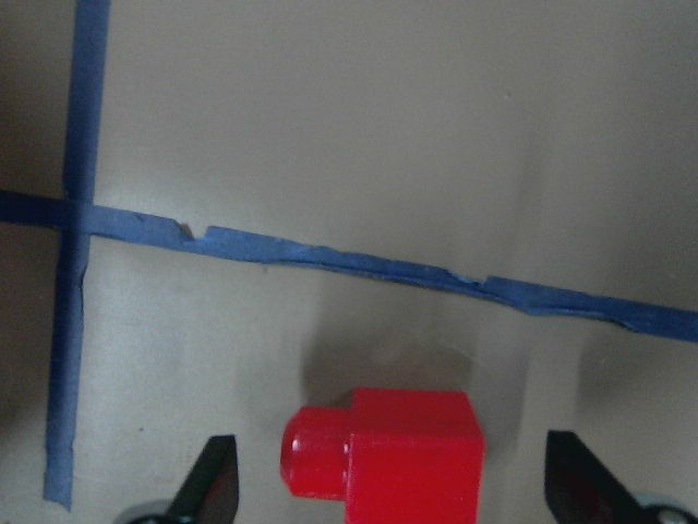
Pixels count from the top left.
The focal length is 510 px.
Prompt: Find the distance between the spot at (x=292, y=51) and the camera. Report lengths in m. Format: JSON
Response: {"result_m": 0.150}

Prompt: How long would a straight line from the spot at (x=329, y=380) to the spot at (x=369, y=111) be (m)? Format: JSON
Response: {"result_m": 0.087}

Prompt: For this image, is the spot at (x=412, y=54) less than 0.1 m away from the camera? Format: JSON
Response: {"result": false}

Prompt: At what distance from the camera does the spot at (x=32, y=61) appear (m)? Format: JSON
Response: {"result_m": 0.152}

